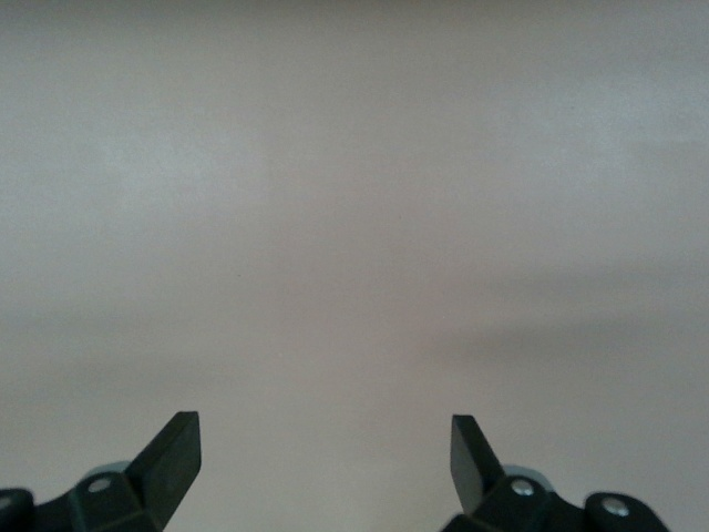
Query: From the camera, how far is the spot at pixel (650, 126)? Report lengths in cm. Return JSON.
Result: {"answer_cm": 51}
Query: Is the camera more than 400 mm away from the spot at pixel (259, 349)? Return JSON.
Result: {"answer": true}
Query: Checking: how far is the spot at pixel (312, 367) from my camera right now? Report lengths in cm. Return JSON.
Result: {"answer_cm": 56}
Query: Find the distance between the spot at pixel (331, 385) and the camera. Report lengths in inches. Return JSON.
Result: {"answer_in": 22}
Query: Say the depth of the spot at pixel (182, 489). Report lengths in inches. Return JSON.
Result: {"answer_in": 5}
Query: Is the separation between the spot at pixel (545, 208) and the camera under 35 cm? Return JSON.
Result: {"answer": false}
